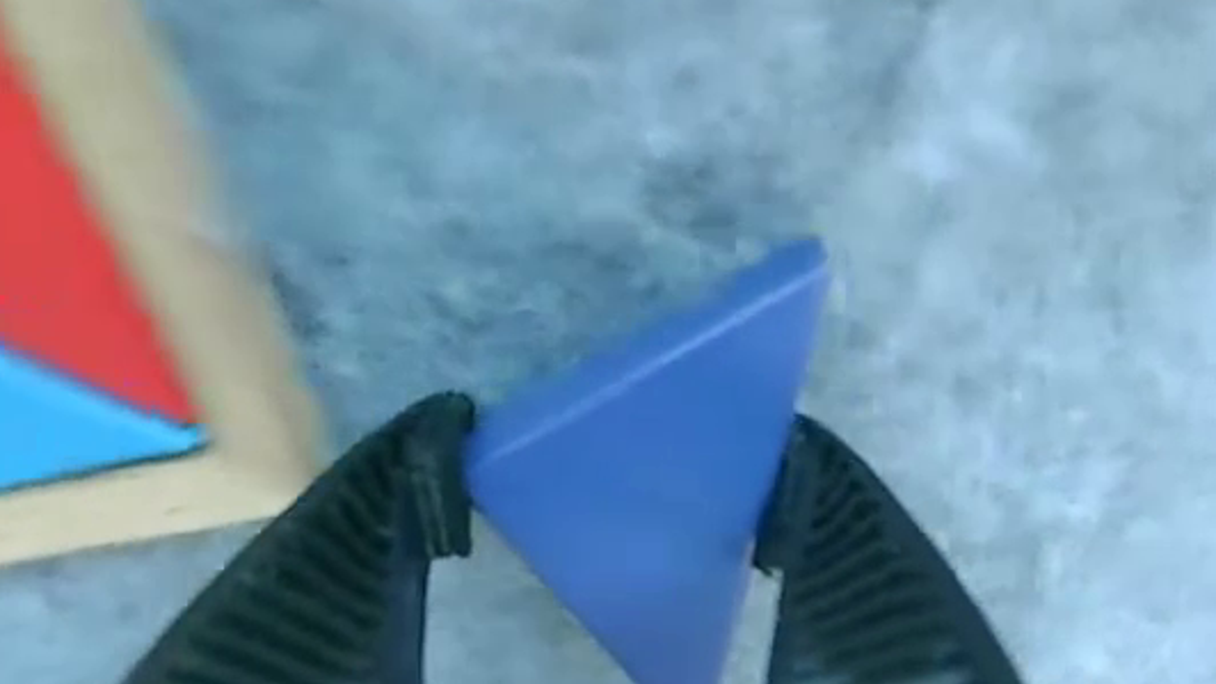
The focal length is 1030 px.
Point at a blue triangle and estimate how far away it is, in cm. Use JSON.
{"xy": [627, 470], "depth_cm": 11.2}
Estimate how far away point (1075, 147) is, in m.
0.109
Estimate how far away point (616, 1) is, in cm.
10.3
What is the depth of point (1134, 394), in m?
0.123
